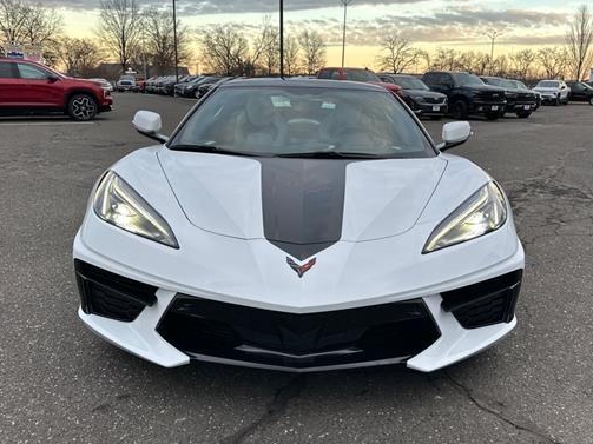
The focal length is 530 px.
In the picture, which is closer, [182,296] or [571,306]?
[182,296]

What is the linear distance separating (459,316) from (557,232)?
3.25 meters

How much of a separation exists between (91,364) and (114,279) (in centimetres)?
62

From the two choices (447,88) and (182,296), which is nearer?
(182,296)

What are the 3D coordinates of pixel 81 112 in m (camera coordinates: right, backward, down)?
(-6.13, -15.29, -3.14)

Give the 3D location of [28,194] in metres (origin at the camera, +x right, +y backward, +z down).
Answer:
(-3.07, -6.17, -0.31)

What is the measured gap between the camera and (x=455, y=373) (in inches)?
99.5

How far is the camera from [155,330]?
2191mm

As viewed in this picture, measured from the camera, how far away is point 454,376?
2510mm

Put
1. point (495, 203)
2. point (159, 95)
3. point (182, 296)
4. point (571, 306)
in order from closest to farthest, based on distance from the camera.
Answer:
point (182, 296) < point (495, 203) < point (571, 306) < point (159, 95)

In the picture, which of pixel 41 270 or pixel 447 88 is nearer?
pixel 41 270

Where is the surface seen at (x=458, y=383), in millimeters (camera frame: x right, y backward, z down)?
(751, -2457, 750)

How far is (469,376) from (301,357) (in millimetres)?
956

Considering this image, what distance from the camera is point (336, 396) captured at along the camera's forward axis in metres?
2.35

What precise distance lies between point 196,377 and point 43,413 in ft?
2.10

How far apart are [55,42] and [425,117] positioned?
72.4 meters

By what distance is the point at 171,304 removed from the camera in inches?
83.4

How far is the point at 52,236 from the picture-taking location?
15.2ft

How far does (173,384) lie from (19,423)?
62 centimetres

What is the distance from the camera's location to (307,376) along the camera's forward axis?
2.50 metres

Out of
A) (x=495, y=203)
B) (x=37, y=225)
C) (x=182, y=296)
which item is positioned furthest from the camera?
(x=37, y=225)

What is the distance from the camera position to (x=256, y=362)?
6.88ft

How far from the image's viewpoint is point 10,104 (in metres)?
14.3
